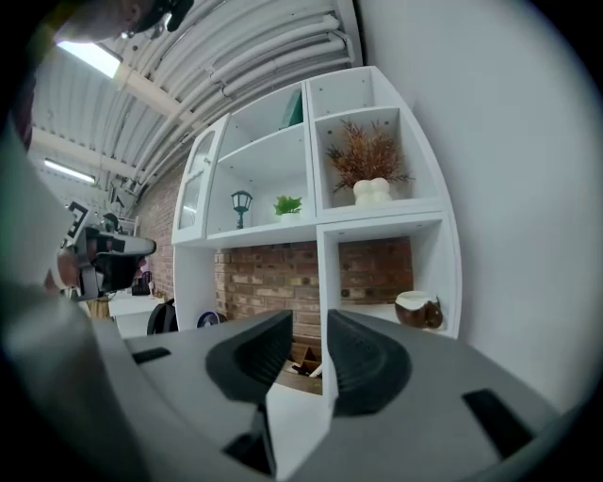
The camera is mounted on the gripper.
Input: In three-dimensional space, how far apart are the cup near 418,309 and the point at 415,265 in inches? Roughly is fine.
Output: 8 in
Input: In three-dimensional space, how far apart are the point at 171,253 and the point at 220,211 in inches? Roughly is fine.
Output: 46 in
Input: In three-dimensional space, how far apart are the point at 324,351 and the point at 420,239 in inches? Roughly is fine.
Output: 15 in
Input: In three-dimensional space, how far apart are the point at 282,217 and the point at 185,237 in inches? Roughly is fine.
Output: 17 in
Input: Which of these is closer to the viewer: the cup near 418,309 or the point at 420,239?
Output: the cup near 418,309
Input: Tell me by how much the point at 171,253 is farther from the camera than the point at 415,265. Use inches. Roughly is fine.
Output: 29 in
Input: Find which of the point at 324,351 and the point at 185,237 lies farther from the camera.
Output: the point at 185,237
